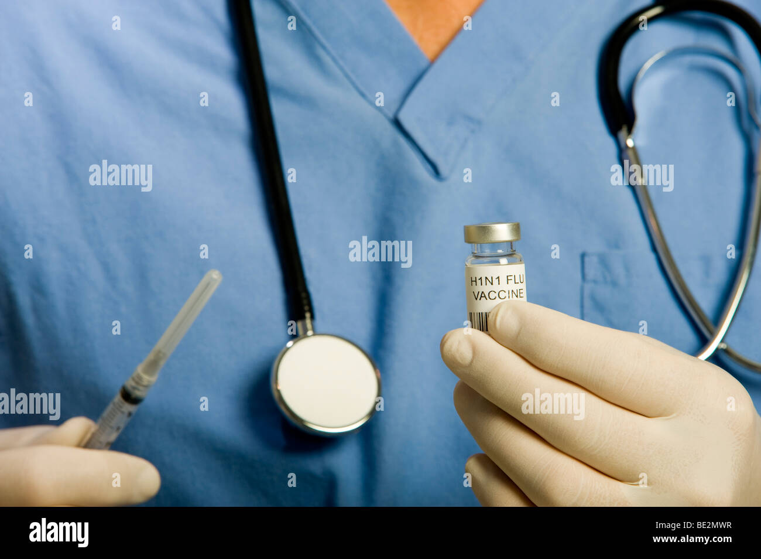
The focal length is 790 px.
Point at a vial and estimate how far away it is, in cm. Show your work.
Pixel: (492, 269)
Opposite edges: (484, 331), (499, 223)
Size in pixels = sqrt((499 - 484)**2 + (331 - 223)**2) = 109 px
Real size ~ 3.7 cm
Depth = focal length * real size / size in pixels = 790 * 3.7 / 109 = 26.8 cm
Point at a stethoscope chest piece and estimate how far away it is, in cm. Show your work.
Pixel: (326, 385)
Opposite edges: (276, 360), (375, 408)
Size in pixels = sqrt((375 - 276)**2 + (408 - 360)**2) = 110 px
Real size ~ 4.3 cm
Depth = focal length * real size / size in pixels = 790 * 4.3 / 110 = 30.9 cm
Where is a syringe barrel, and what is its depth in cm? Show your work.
Pixel: (113, 421)
Opposite edges: (93, 447), (131, 395)
Size in pixels = sqrt((131 - 93)**2 + (447 - 395)**2) = 64 px
Real size ~ 2.3 cm
Depth = focal length * real size / size in pixels = 790 * 2.3 / 64 = 28.4 cm
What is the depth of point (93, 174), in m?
0.333
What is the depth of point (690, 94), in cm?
36.0
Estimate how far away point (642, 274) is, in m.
0.348
